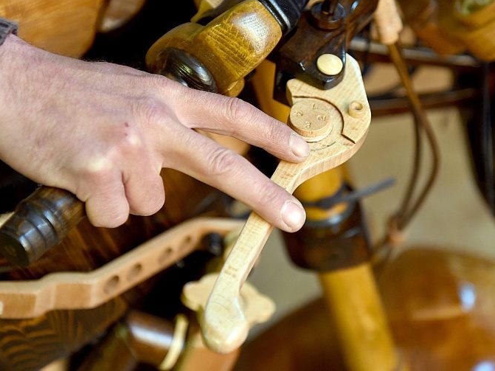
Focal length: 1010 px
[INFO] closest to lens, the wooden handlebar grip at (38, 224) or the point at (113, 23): The wooden handlebar grip at (38, 224)
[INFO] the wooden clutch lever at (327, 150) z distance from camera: 52.0 centimeters
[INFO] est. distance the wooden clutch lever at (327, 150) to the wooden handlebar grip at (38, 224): 15.1 centimeters
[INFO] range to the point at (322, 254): 67.9 centimeters
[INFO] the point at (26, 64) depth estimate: 51.5 centimeters
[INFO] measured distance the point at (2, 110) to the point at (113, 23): 17.7 centimeters
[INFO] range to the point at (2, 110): 50.8 centimeters
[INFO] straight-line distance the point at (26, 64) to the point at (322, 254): 25.9 centimeters
